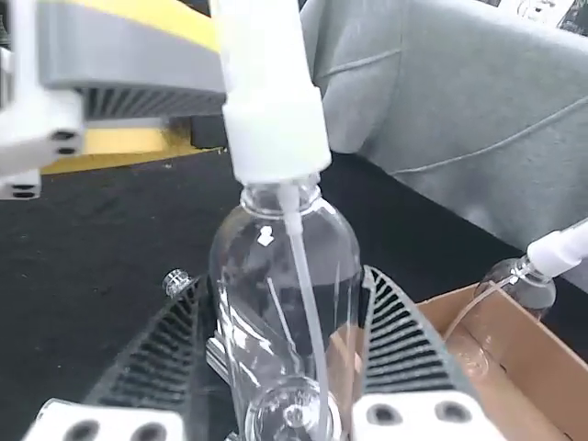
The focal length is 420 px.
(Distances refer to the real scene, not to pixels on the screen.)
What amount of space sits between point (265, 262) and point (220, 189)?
12.06 inches

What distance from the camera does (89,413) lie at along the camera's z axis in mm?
74

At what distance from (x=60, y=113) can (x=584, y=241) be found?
257 mm

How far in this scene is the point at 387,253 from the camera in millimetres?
382

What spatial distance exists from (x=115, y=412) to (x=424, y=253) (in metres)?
0.355

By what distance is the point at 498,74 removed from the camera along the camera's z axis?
363 millimetres

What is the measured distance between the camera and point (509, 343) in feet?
0.988

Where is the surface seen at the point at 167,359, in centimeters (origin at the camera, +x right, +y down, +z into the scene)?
(-2.7, 3.2, 9.2)

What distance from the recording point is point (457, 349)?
306 mm

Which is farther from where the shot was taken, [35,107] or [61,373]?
[61,373]

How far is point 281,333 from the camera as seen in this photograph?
0.378 ft

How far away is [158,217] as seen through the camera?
0.358m

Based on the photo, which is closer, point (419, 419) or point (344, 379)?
point (419, 419)

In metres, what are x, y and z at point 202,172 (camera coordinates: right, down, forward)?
(-0.087, -0.044, 0.421)

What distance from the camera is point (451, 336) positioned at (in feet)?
1.029

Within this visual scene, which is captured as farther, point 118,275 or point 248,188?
point 118,275

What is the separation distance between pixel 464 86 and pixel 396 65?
0.220ft
